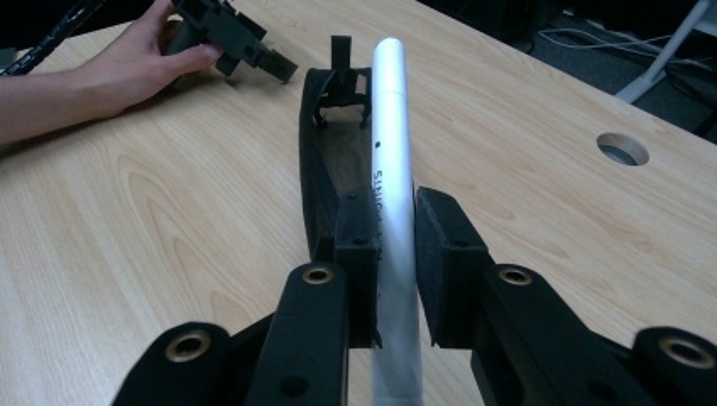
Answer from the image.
Question: Given the silver-white pen seen at (389, 161) and the point at (592, 295), return the one farther from the camera.
Answer: The point at (592, 295).

Question: depth from camera for the point at (98, 60)
(Unit: cm) A rough figure will do.
Answer: Roughly 34cm.

Question: Which is nearer to the camera, would you say: the point at (93, 154) or the point at (575, 134)?
Answer: The point at (93, 154).

Question: How far from the camera would you say the point at (560, 170) is, in cm? A rough figure will do.
Answer: Roughly 35cm.

